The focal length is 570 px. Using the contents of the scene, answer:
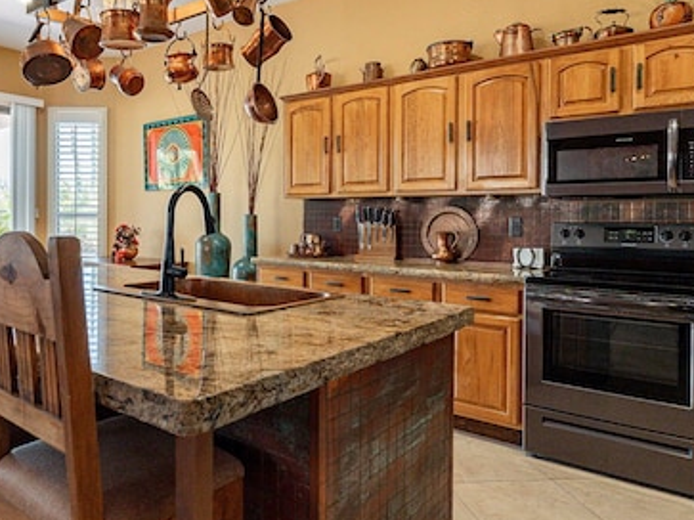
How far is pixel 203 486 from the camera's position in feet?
3.41

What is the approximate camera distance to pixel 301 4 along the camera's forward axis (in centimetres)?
439

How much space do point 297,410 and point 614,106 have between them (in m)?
2.49

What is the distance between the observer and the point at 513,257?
3.56 m

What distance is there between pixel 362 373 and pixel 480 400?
2.00 metres

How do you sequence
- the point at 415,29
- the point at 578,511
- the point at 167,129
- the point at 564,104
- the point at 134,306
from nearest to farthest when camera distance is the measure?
the point at 134,306 → the point at 578,511 → the point at 564,104 → the point at 415,29 → the point at 167,129

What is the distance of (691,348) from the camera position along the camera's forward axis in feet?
8.89

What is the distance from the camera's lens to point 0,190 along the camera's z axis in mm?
5207

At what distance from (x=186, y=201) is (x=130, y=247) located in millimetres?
871

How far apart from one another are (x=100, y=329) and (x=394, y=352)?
74 cm

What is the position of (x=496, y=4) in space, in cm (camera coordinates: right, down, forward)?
(90, -159, 357)

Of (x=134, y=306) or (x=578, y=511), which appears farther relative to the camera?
(x=578, y=511)

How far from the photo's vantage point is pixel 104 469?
1167mm

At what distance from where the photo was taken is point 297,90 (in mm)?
4440

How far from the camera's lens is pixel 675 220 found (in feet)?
10.4

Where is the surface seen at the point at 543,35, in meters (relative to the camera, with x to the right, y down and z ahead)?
(1.12, -1.32, 3.44)

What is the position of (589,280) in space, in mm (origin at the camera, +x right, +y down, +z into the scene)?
(1115, 78, 2942)

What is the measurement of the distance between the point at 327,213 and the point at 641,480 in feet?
7.98

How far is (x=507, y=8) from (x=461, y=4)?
0.29m

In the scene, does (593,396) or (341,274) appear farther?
(341,274)

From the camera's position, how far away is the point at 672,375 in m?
2.78

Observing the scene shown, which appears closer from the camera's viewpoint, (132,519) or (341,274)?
(132,519)

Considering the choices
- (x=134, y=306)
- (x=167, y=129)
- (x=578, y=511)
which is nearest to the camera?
(x=134, y=306)
